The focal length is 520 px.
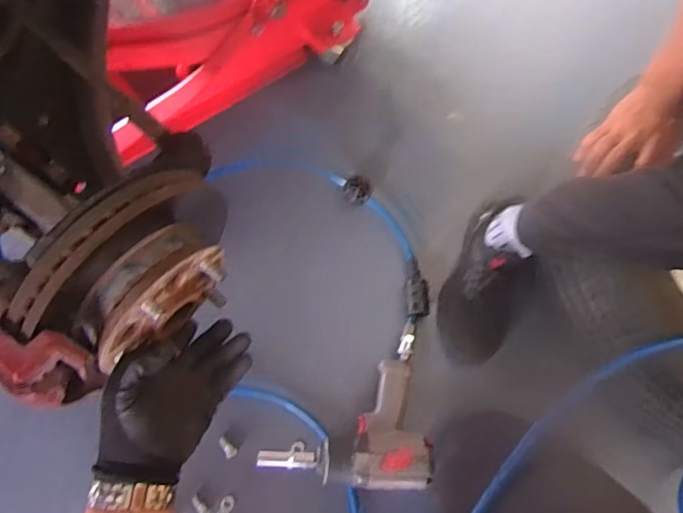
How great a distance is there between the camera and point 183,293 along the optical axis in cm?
46.5

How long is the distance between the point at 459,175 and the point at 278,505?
0.643 m

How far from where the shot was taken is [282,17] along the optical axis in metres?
0.902

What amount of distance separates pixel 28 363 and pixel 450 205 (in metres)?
0.735

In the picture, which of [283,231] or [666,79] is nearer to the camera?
[666,79]

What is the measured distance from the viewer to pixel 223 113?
95.1 cm

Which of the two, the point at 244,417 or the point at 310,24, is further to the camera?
the point at 310,24

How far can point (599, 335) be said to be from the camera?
70.5 centimetres

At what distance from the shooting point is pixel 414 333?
83.3 cm

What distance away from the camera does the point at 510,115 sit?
1.007 m

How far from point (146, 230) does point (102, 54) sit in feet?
0.990

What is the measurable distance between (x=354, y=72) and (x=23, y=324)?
0.786 meters

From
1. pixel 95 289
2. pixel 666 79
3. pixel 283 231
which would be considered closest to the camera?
pixel 95 289

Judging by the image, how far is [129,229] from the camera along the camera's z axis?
412mm

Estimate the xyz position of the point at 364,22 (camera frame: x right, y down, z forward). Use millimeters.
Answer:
(46, -460, 1021)

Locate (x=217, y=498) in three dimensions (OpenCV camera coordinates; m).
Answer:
(-0.183, 0.357, 0.767)

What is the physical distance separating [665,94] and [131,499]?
0.769 m

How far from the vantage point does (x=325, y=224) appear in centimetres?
88.4

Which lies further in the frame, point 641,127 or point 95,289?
point 641,127

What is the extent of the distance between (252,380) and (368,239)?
0.993 ft

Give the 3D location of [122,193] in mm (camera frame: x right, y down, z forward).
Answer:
(-170, -49, 403)

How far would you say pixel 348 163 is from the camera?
0.918 metres

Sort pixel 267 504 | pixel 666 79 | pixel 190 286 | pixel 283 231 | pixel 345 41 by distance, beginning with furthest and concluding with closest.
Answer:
pixel 345 41
pixel 283 231
pixel 267 504
pixel 666 79
pixel 190 286
